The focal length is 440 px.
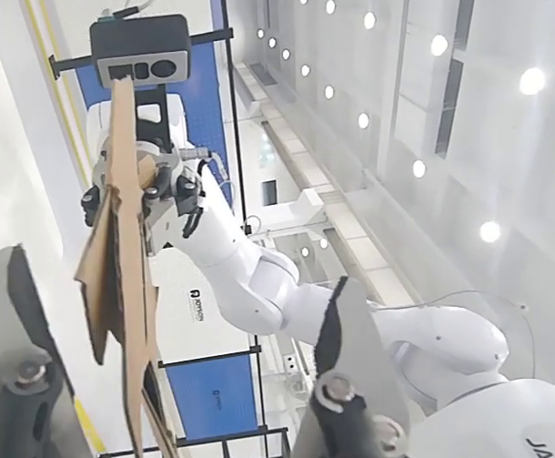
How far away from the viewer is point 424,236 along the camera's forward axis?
5.77 meters

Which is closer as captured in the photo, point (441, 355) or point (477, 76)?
point (441, 355)

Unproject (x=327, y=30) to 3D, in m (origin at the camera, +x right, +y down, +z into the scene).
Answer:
(0.700, -2.890, 6.938)

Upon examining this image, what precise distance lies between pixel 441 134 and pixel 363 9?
2.00 m

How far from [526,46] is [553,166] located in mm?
1081

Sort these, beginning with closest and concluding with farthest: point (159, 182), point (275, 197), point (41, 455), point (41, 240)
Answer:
point (41, 455)
point (159, 182)
point (41, 240)
point (275, 197)

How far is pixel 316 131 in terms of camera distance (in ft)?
24.57

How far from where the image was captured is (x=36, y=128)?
233.0cm

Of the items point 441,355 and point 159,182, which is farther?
point 441,355

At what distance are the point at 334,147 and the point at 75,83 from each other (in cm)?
491.6

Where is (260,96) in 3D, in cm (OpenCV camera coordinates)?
(-29.5, -219.2, 758.8)

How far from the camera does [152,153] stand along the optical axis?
0.35m

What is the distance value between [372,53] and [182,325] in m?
4.39

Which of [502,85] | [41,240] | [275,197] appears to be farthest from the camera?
[275,197]

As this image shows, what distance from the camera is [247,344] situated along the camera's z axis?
400.5cm

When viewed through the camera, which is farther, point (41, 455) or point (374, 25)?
point (374, 25)

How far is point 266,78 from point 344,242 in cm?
327.2

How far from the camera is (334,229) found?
22.193ft

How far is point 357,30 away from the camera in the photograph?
6.36m

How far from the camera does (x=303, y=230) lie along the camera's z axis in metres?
6.89

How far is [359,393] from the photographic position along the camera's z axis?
0.305 feet

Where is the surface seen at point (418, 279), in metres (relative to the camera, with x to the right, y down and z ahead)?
(1.772, 0.648, 5.882)

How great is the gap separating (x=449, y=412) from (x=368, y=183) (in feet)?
20.74
